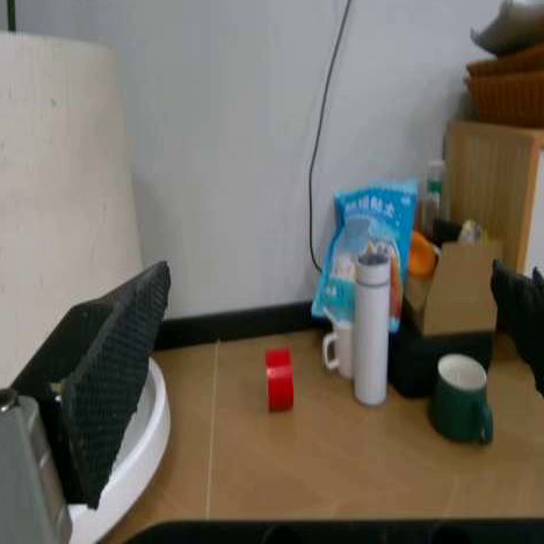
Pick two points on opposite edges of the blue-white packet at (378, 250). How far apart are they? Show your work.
Real span ≈ 17.4 cm
Edges: (331, 242), (409, 256)
Apparent span = √((409 - 331)² + (256 - 242)²) = 79 px
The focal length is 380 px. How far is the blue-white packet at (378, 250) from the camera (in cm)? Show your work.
Distance from the camera = focal length · real span / apparent span = 380 · 17.4 / 79 = 83.7 cm
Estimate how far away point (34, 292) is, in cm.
38.7
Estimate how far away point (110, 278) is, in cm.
46.9
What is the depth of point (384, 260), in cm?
68.9
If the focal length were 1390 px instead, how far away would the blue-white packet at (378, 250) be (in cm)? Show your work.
Distance from the camera = focal length · real span / apparent span = 1390 · 17.4 / 79 = 306.2 cm
